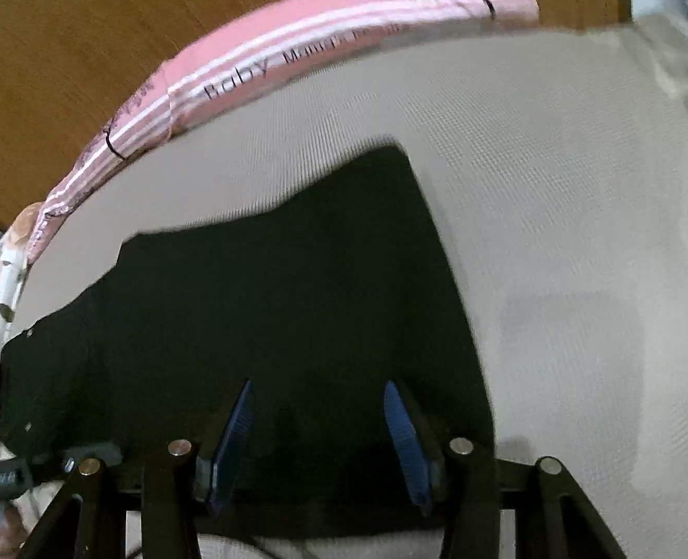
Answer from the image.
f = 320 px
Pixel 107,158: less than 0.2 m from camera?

Nope.

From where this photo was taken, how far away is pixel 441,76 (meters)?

Estimated at 0.274 m.

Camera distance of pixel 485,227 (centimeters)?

It's about 17.9 cm away.

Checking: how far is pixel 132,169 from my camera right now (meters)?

Somewhere near 0.414 m.

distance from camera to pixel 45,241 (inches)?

It's roughly 18.4 in from the lens.

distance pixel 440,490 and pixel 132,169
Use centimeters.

approx 55.5 cm

